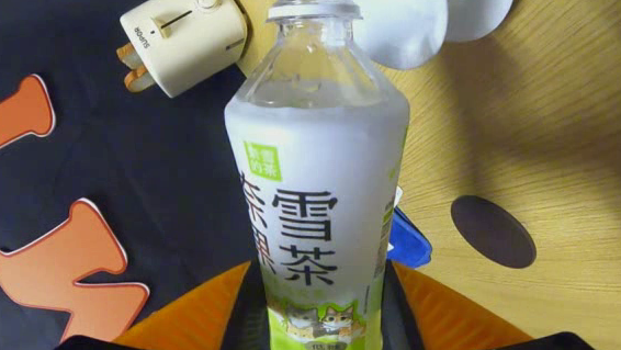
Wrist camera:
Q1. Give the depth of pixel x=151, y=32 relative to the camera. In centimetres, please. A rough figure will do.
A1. Roughly 42 centimetres.

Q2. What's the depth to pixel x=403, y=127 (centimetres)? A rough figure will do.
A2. Roughly 10 centimetres.

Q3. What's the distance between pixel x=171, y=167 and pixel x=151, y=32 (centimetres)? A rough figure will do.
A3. Roughly 29 centimetres.

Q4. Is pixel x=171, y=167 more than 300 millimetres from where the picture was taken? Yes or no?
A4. Yes.

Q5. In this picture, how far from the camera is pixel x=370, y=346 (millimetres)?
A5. Roughly 146 millimetres.

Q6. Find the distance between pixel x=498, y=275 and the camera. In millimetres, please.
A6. Roughly 356 millimetres.

